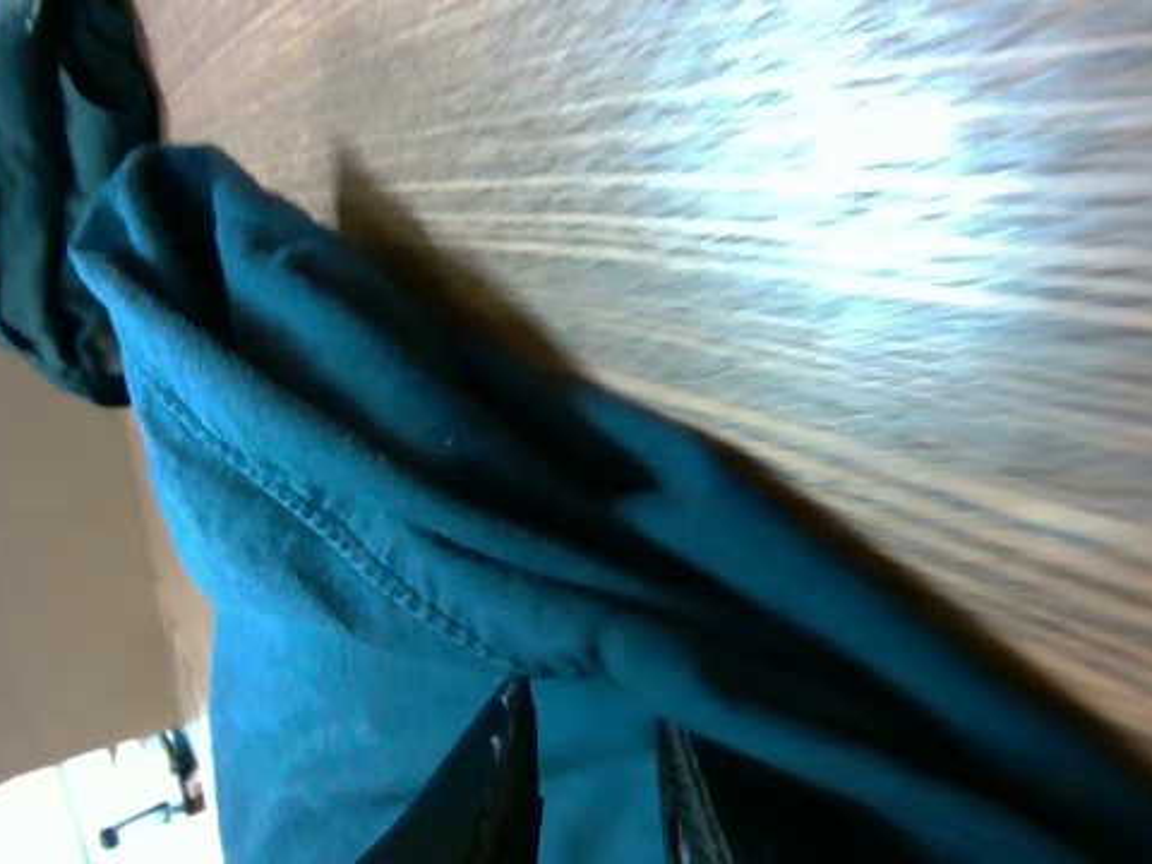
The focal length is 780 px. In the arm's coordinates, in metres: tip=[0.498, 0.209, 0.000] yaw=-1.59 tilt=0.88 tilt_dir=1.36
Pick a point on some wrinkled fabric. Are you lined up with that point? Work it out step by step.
Wrinkled fabric: pixel (457, 526)
Going straight down, the gripper lands at: (615, 715)
Offset right in the picture ~ -0.017 m
Offset up in the picture ~ 0.022 m
Picture right, in the arm's axes = (cos(yaw), sin(yaw)) = (cos(-1.59), sin(-1.59)) = (-0.019, -1.000)
Picture up, in the arm's axes = (-sin(yaw), cos(yaw)) = (1.000, -0.019)
Move = offset right * picture right + offset up * picture up = -0.017 * (-0.019, -1.000) + 0.022 * (1.000, -0.019) = (0.022, 0.017) m
New position = tip + move = (0.498, 0.209) + (0.022, 0.017) = (0.520, 0.226) m
Length of the move = sqrt(0.022**2 + 0.017**2) = 0.028 m
Lined up (within 0.02 m)? 0.028 >= 0.02, so no
